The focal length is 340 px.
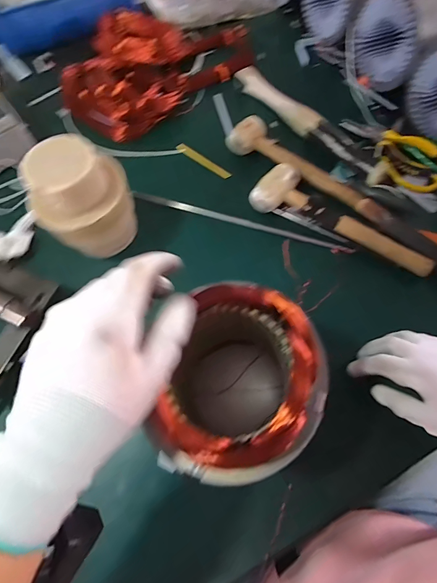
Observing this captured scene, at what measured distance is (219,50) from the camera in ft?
2.138

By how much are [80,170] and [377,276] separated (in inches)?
15.68

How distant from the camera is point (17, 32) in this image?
0.666m

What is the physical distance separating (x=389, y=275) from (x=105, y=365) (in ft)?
1.296

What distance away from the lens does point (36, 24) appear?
2.176 ft

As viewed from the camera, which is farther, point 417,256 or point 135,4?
point 135,4

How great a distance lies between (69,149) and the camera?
1.223 ft

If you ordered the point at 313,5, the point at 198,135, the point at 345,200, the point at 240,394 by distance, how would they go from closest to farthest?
the point at 240,394 → the point at 345,200 → the point at 198,135 → the point at 313,5

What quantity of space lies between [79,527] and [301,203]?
1.388ft

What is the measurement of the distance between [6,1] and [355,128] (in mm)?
730

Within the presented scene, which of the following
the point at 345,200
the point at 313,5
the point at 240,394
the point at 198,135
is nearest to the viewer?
the point at 240,394

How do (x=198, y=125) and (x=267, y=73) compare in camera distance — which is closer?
(x=198, y=125)

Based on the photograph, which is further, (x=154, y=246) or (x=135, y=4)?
(x=135, y=4)

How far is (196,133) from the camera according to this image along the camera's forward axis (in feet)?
1.916

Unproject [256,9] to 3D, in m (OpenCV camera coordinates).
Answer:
(0.087, -0.640, 0.724)

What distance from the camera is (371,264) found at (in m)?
0.464

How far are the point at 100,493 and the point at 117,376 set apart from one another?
23.5 centimetres

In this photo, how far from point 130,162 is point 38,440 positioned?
479 millimetres

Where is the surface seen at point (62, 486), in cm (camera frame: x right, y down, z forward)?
(-8.8, 10.9, 21.0)

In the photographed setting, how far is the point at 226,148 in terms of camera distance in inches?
21.86

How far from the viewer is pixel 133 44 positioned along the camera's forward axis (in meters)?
0.646

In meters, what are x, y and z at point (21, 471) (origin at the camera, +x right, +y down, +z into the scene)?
(-0.107, 0.097, 0.202)

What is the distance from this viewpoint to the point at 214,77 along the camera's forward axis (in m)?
0.622
